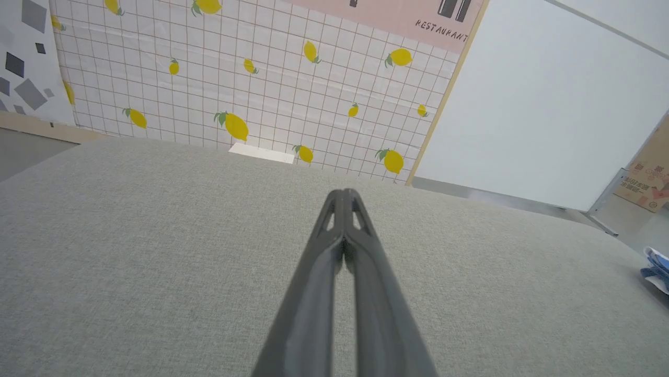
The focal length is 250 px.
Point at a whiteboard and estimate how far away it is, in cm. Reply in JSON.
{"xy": [556, 108], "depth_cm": 104.8}
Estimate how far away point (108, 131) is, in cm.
89.7
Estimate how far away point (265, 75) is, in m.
0.814
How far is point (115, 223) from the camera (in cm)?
24.3
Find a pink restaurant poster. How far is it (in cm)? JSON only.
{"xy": [433, 21], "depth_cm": 75.3}
